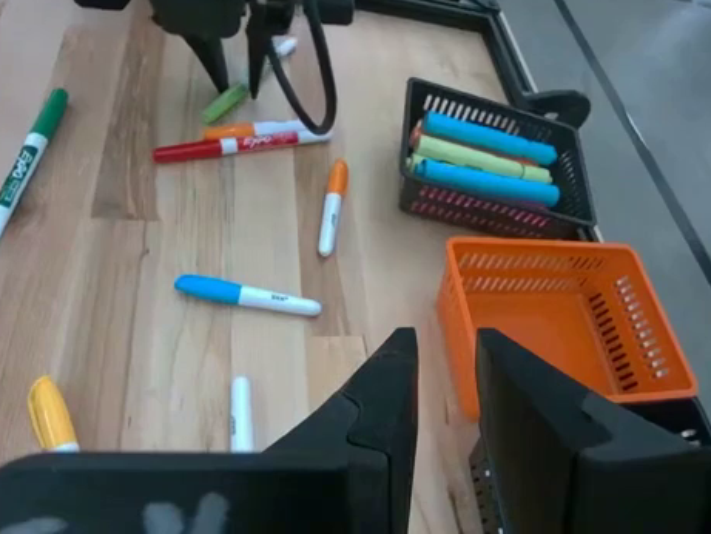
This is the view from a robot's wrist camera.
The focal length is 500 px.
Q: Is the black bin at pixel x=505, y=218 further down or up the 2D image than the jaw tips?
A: up
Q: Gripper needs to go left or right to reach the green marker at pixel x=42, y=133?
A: left
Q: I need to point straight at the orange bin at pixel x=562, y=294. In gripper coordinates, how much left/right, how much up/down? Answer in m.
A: 0.117 m to the right, then 0.107 m down
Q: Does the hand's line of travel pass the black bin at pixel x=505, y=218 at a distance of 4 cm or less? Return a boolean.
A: false
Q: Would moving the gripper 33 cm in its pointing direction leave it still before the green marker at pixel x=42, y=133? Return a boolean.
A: false
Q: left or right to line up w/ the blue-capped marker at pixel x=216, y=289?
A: left
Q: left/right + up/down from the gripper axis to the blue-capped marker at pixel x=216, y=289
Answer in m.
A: 0.121 m to the left, then 0.068 m down
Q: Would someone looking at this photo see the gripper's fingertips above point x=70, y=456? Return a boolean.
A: true
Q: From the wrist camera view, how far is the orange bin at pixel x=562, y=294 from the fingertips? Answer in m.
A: 0.303 m
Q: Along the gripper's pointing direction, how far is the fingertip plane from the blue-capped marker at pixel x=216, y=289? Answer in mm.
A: 180 mm
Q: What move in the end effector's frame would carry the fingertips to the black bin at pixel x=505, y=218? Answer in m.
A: 0.071 m to the right, then 0.051 m down, then 0.275 m forward
